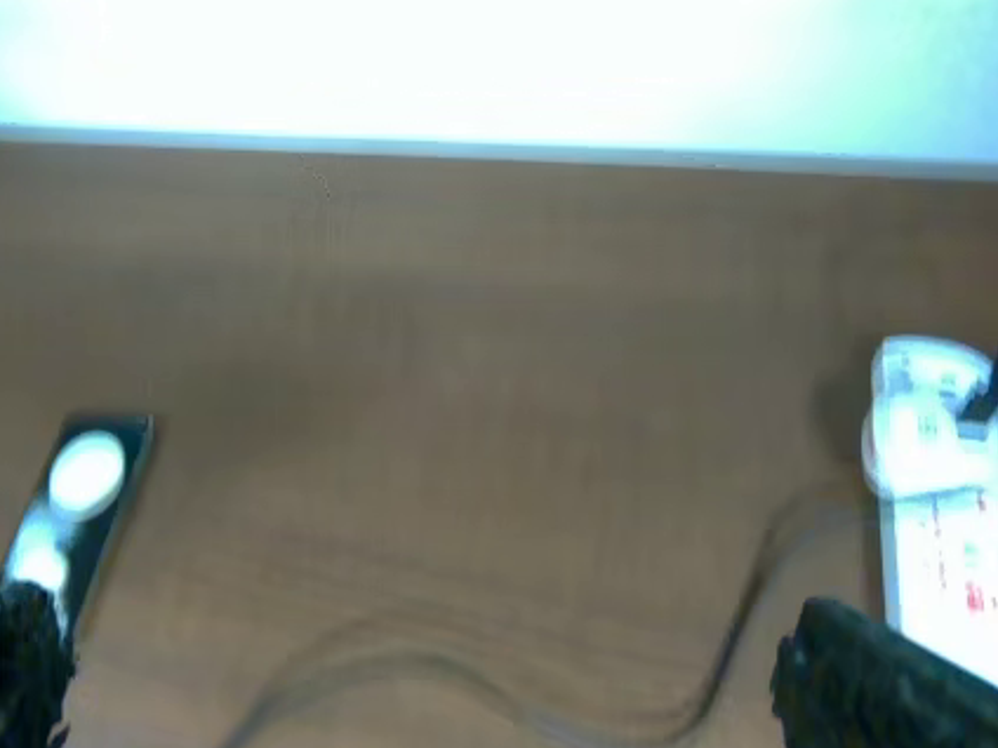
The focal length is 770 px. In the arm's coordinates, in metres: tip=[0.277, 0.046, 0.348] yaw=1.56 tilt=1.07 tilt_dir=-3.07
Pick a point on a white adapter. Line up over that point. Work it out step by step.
White adapter: at (937, 459)
Going straight down, the gripper lands: below the picture
Error right in the picture ≈ 0.230 m
Error up in the picture ≈ 0.166 m
Picture right, in the arm's axes = (cos(yaw), sin(yaw)) = (cos(1.56), sin(1.56)) = (0.011, 1.000)
Picture up, in the arm's axes = (-sin(yaw), cos(yaw)) = (-1.000, 0.011)
Move = error right × picture right + error up × picture up = 0.230 × (0.011, 1.000) + 0.166 × (-1.000, 0.011) = (-0.163, 0.232) m
Target = tip + move = (0.277, 0.046) + (-0.163, 0.232) = (0.114, 0.278) m
Length of the move = √((-0.163)² + 0.232²) = 0.284 m
Already lined up (within 0.02 m)? 0.284 ≥ 0.02, so no
